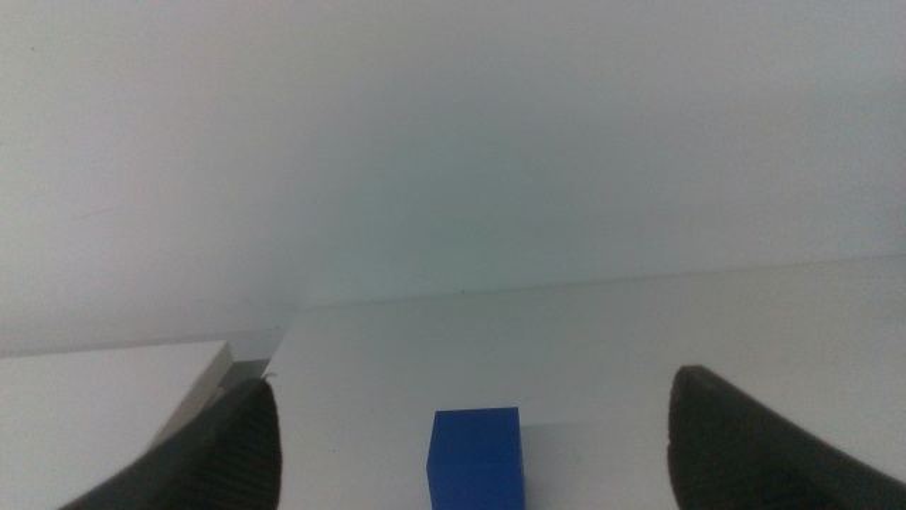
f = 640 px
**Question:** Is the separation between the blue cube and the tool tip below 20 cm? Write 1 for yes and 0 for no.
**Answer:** 0

